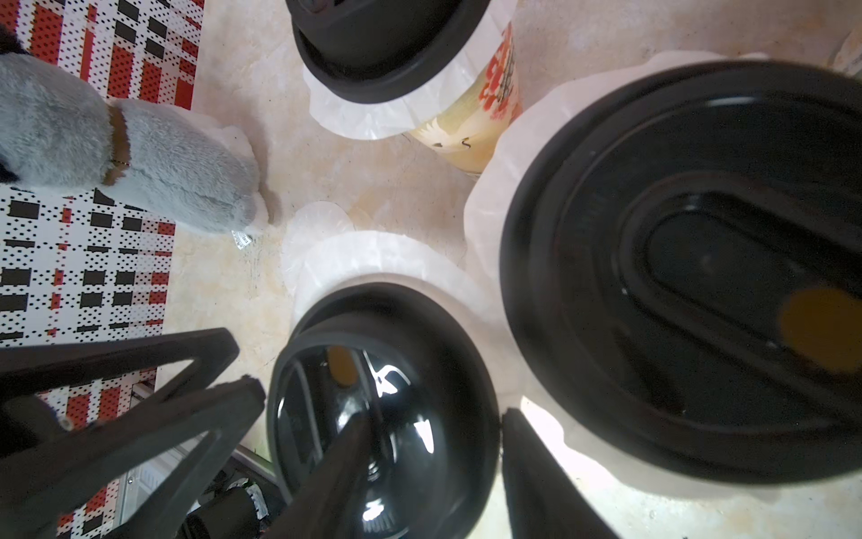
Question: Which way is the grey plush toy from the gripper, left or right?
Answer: Left.

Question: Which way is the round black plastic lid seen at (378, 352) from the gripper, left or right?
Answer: Left.

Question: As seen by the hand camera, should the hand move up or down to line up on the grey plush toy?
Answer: Up.

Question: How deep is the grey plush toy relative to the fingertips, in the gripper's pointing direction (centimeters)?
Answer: 25.6 centimetres.

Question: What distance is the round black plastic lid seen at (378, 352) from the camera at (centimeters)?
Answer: 9.0 centimetres.

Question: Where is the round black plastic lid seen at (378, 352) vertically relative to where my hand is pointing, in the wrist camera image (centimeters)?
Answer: Up by 2.6 centimetres.

